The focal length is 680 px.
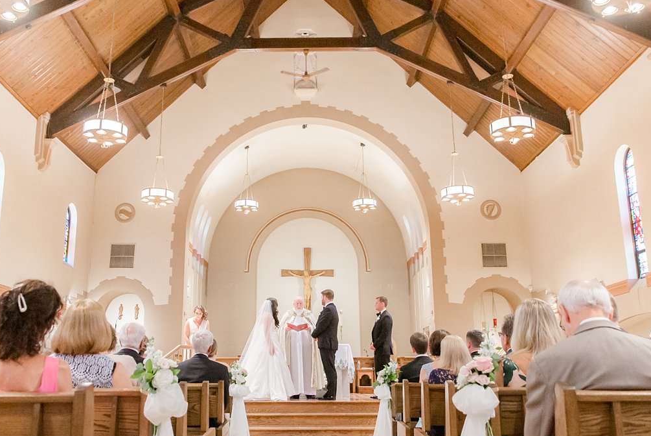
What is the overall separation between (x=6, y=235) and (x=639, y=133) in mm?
9179

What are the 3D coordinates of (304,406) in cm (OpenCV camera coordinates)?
(-33, 286, 1055)

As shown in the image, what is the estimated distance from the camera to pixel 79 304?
348cm

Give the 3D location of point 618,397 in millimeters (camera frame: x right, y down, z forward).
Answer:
(925, 565, 2233)

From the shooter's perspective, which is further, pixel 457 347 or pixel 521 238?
pixel 521 238

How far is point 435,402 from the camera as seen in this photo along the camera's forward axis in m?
5.10

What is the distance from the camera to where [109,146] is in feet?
44.7

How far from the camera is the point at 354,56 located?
47.8 feet

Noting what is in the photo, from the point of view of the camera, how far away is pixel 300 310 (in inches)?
449

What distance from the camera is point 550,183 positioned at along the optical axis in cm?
1276

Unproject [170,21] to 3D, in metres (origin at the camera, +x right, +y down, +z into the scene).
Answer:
(-2.71, -3.43, 11.66)

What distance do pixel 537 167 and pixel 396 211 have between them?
4.97m

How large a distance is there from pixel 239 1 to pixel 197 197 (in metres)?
4.24

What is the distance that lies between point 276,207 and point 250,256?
148 centimetres

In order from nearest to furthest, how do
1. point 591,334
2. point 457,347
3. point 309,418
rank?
point 591,334, point 457,347, point 309,418

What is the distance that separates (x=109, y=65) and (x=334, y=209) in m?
8.83

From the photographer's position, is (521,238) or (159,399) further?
(521,238)

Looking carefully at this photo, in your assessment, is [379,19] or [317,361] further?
[379,19]

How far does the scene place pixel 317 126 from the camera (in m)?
15.3

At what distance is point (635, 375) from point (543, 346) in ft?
4.83

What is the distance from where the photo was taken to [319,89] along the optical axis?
14463 mm

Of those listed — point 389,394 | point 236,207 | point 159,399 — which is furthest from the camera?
point 236,207

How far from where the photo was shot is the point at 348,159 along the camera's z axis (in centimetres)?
1705
